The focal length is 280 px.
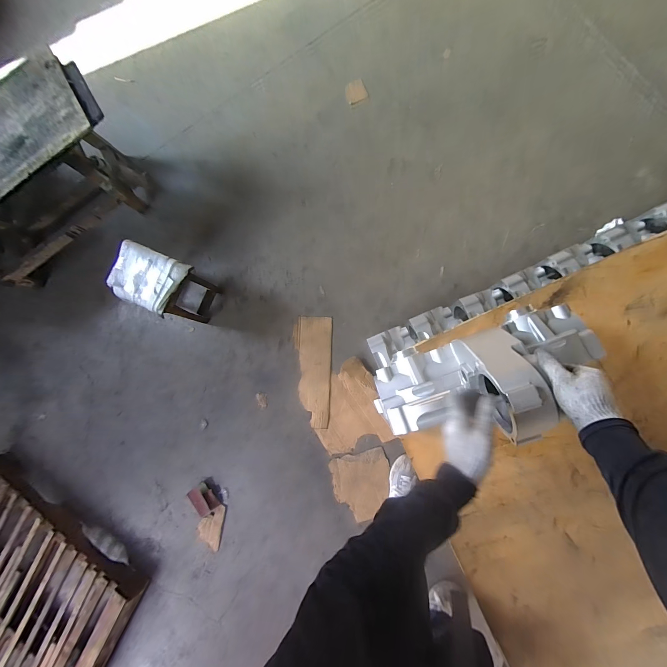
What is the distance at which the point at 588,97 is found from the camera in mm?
1224

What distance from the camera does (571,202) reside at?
1202 millimetres

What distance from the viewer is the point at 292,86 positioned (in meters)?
1.441

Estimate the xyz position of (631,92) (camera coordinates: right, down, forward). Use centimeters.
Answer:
(126.4, -102.1, 120.1)

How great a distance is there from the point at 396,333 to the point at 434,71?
4.323 feet

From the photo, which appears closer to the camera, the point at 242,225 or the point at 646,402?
the point at 646,402

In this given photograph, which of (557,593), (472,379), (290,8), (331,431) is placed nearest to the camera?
(472,379)

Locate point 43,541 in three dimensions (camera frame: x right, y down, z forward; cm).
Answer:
(-139.0, 99.7, 135.6)

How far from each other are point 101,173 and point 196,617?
1987mm

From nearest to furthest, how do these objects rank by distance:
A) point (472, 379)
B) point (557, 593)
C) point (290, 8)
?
point (472, 379) < point (557, 593) < point (290, 8)

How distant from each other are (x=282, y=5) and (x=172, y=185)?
1.102 m

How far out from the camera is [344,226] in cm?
135.7

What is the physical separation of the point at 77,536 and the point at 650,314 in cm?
237.9

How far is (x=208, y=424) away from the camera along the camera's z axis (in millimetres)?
1393

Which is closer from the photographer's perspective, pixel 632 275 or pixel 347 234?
pixel 632 275

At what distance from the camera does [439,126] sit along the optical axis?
1.344m

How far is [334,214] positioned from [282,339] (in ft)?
2.135

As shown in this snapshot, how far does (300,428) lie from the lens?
51.42 inches

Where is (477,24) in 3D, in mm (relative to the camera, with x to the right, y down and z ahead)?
(662, -1426, 1306)

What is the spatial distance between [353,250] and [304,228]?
264mm

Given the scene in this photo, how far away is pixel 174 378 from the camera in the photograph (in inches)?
55.15

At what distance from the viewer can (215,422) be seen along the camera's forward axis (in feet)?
4.571

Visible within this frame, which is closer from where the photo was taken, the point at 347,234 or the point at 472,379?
the point at 472,379
